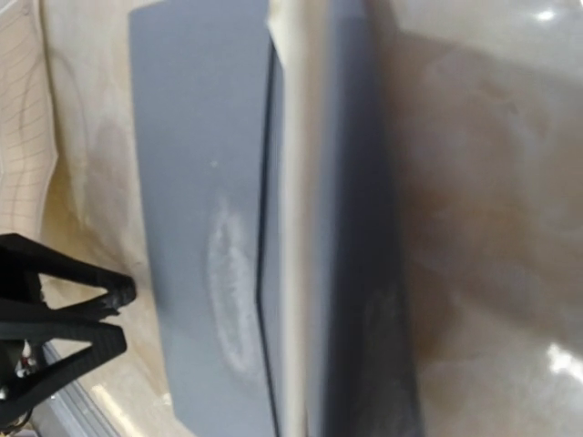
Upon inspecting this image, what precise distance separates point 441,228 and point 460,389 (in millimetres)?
46

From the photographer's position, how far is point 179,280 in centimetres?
21.1

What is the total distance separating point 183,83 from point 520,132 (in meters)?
0.127

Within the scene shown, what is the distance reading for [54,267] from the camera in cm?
23.2

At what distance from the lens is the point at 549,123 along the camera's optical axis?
9.0cm

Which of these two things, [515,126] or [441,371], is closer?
[515,126]

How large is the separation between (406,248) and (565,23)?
0.068 m

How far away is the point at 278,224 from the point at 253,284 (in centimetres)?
3.0

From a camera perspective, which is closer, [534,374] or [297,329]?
[534,374]

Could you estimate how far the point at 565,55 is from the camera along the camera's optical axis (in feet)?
0.277

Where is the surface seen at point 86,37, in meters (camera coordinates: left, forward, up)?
(0.107, 0.227, 0.096)

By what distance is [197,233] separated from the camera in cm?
19.2

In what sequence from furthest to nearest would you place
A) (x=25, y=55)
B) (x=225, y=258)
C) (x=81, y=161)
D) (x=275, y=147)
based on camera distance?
(x=25, y=55), (x=81, y=161), (x=225, y=258), (x=275, y=147)

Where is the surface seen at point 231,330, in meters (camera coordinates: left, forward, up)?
(0.023, 0.191, -0.047)

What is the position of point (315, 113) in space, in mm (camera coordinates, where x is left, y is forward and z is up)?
(-8, 133, 31)

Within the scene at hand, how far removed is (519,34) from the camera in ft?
0.295

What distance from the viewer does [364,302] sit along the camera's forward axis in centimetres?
13.6

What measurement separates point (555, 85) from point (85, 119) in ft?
0.775

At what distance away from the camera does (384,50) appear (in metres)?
0.113

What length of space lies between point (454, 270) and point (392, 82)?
51mm

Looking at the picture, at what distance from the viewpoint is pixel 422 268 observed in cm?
12.1

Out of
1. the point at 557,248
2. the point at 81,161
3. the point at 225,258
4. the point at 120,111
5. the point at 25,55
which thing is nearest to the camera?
the point at 557,248

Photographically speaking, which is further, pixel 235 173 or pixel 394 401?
pixel 235 173
